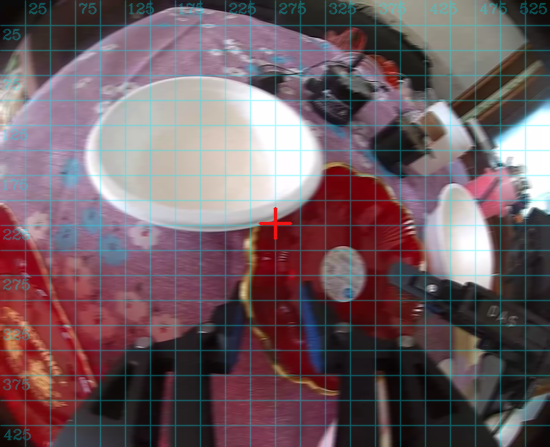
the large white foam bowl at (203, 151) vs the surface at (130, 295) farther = large white foam bowl at (203, 151)
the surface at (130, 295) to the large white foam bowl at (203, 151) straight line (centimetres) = 10
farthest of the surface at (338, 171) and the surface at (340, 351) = surface at (338, 171)
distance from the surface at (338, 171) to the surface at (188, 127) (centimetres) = 11
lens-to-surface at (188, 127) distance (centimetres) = 13
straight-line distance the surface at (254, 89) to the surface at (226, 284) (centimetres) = 14
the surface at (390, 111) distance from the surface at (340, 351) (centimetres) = 40
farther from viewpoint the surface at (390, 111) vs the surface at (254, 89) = surface at (390, 111)
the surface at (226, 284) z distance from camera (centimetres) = 12
